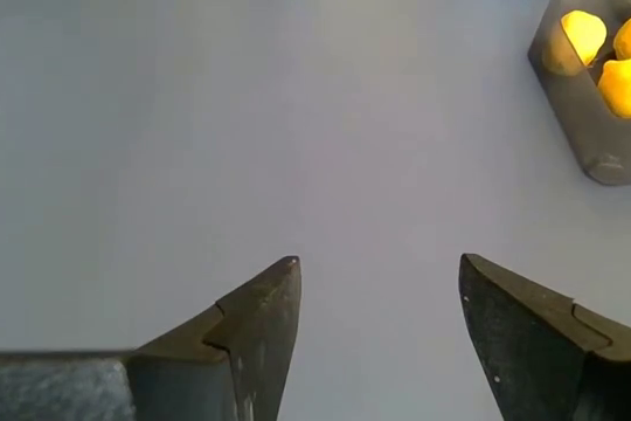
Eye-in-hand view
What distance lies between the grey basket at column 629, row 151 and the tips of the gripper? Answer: 11.8 inches
